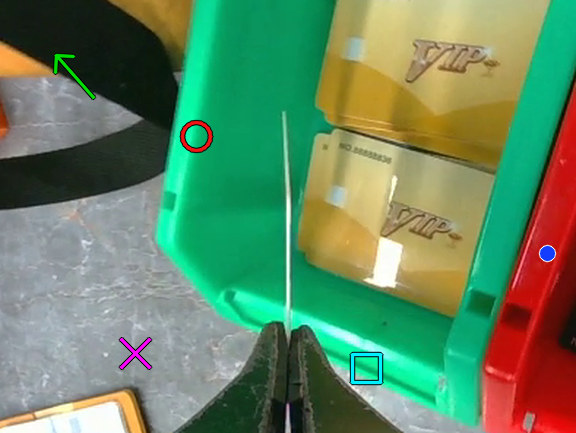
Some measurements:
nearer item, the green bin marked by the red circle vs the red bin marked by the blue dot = the red bin
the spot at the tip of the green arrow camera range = 198 millimetres
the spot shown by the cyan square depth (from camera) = 216 millimetres
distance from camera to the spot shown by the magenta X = 333 millimetres
